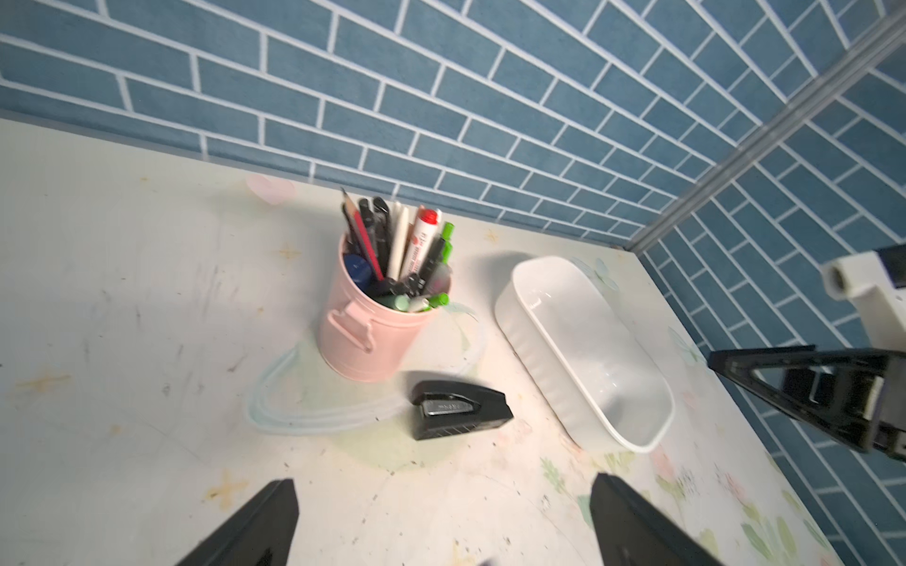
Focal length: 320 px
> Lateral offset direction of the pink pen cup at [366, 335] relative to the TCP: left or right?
left
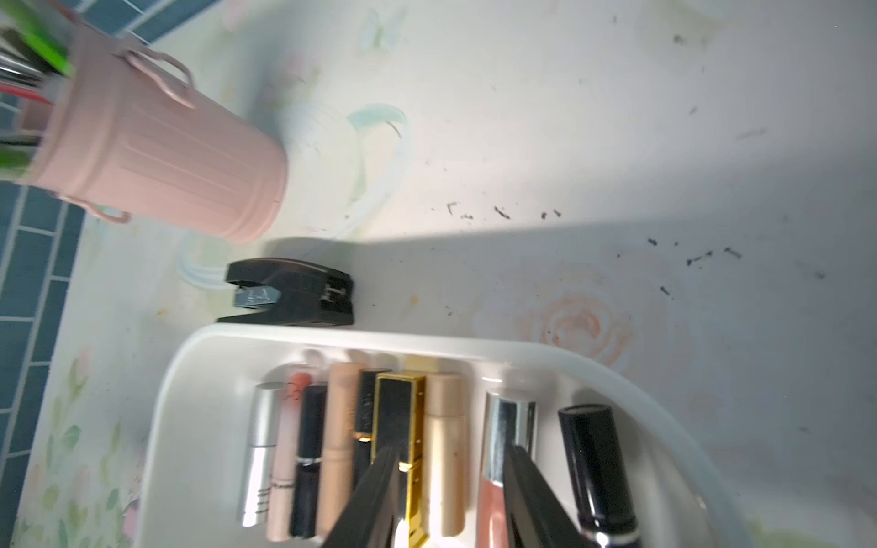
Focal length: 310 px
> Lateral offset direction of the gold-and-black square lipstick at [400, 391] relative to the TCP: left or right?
left
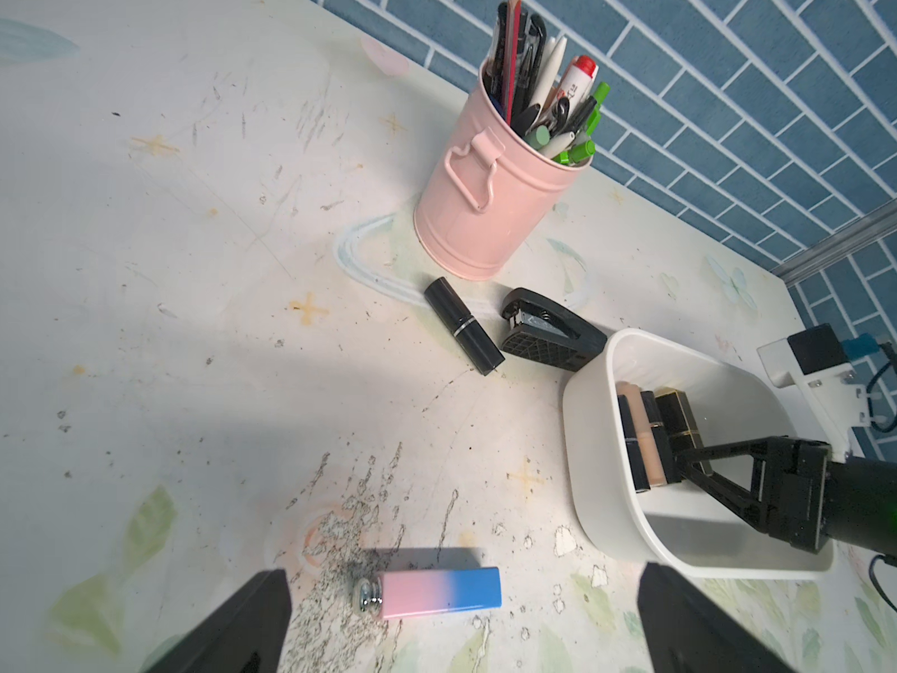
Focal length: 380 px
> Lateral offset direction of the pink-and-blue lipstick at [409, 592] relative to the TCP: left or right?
left
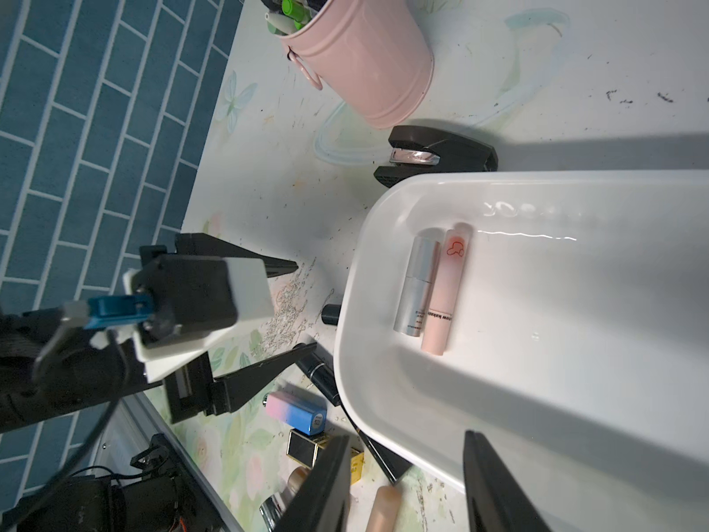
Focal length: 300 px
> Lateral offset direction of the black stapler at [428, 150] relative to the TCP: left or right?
right
